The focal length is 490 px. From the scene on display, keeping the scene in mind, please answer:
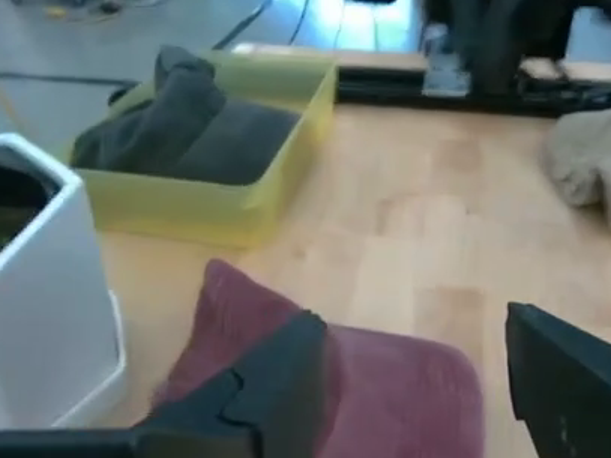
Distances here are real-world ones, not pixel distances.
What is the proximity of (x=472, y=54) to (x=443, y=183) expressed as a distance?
0.579ft

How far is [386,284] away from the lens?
36.7 cm

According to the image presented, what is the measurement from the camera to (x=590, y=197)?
1.297 feet

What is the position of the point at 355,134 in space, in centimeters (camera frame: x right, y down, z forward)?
(5.7, -10.6, 54.2)

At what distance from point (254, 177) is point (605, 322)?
0.927ft

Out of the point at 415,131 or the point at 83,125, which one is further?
the point at 83,125

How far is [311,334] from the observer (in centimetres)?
9.0

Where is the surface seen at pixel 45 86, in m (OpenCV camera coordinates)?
(-1.388, -0.771, 2.815)

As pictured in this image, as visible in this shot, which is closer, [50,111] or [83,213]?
[83,213]

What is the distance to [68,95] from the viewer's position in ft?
8.89

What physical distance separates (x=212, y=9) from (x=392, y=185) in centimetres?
365.9

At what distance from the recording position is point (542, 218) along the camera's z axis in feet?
1.33

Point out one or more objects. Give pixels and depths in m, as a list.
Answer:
- hat (364, 371): 0.263 m

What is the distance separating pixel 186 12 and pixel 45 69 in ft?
3.75

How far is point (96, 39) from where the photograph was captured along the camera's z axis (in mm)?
3338

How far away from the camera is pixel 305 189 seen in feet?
1.54

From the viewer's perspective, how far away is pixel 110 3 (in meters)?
3.92

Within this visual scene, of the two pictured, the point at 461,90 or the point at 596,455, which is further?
the point at 461,90
